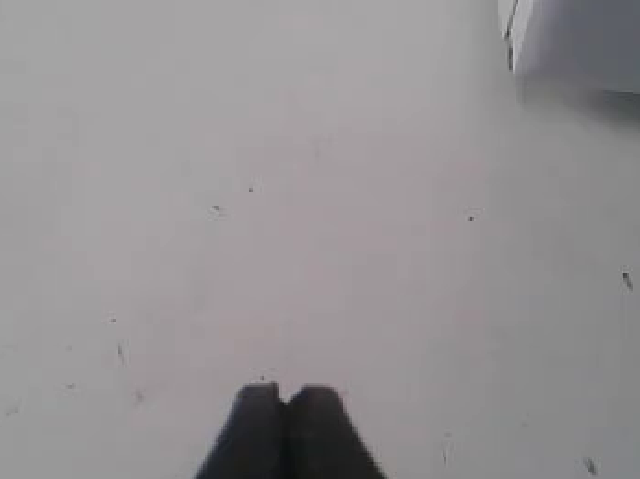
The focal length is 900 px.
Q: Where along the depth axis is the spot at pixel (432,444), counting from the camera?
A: 25 cm
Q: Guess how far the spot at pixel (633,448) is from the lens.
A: 25 cm
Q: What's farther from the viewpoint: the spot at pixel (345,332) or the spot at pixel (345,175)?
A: The spot at pixel (345,175)
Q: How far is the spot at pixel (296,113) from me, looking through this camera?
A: 35 cm
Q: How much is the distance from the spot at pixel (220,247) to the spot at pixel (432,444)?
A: 9 cm
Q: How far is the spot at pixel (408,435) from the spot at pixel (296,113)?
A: 14 cm
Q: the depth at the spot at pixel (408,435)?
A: 25 cm
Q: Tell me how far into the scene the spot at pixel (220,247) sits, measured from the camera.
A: 29 cm
